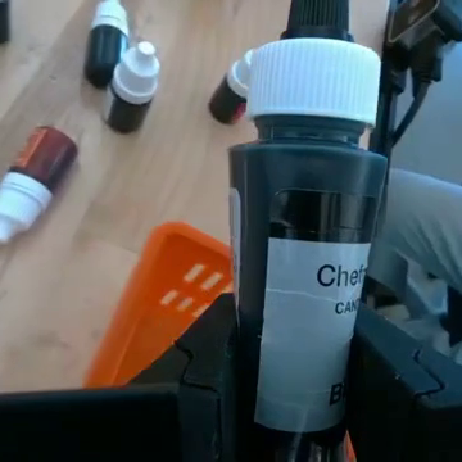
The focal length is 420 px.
For the small dark bottle located at (128, 100), the width is 1.7cm.
